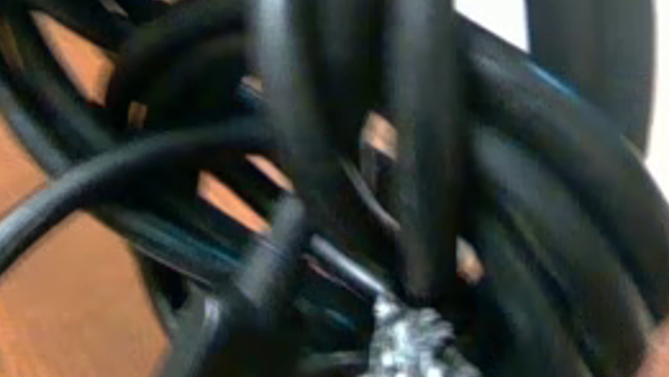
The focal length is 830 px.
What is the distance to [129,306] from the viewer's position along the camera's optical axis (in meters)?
0.577

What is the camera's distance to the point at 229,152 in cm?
10.3

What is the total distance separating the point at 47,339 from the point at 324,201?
50.9 cm

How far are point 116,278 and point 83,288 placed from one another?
0.026m

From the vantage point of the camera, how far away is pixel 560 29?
7.3 cm

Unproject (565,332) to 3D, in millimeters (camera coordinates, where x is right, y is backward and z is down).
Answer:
(20, -83, 13)

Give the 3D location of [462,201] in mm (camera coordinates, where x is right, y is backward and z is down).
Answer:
(11, -79, 1)

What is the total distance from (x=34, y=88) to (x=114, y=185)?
1.9 centimetres

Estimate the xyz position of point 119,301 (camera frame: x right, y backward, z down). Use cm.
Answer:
(-15.2, -58.1, 8.1)

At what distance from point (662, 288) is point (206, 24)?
0.052 m

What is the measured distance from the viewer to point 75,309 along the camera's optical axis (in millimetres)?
568

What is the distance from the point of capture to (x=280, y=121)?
77 millimetres

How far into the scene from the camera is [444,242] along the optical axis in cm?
8.1

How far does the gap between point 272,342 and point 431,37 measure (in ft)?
0.131

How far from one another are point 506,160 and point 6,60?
6.8 centimetres

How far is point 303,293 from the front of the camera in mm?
93

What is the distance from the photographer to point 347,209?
81 millimetres

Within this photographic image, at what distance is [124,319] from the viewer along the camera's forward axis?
564 millimetres
